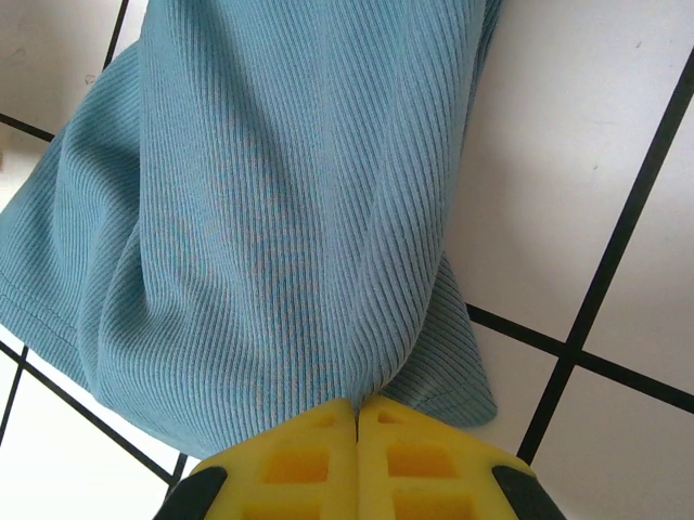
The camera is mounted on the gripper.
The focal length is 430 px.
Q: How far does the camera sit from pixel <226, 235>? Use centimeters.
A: 11.6cm
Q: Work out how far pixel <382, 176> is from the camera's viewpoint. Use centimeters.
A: 9.8cm
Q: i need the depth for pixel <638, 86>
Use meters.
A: 0.104m
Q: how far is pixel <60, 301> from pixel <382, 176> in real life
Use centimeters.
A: 14.1cm
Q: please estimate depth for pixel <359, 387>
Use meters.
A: 0.093m
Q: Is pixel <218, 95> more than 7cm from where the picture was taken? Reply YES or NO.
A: YES
